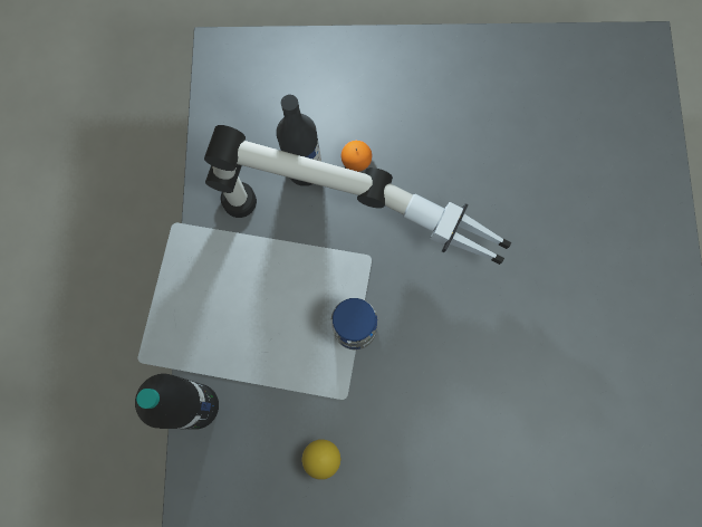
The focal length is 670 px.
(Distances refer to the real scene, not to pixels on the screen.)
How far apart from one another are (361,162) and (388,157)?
8.4cm

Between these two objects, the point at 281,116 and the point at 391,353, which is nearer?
the point at 391,353

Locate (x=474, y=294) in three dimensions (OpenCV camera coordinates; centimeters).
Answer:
(25.2, 6.2, 136.6)

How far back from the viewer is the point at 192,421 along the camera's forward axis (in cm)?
117.2

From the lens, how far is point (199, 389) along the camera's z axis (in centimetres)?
119.8

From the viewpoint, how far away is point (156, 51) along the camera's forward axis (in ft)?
8.132

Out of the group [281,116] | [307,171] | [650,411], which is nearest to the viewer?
[307,171]

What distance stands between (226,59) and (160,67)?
107.3 centimetres

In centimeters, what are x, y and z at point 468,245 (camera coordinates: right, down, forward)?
(21.6, -3.4, 124.1)

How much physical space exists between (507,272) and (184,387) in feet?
2.224

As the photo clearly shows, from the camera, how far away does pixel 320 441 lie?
1.251 m

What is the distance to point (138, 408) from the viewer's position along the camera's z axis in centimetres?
107.3

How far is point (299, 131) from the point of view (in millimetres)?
1217

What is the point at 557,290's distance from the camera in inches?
53.70

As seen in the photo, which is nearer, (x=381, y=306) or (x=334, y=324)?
(x=334, y=324)

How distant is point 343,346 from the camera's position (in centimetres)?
134.3

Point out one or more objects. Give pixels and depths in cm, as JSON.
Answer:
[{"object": "ball", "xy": [320, 459], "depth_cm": 122.4}, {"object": "jar", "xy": [354, 323], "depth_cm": 123.7}, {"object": "bottle", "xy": [175, 403], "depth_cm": 107.2}]

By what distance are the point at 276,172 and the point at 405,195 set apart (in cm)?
24.6
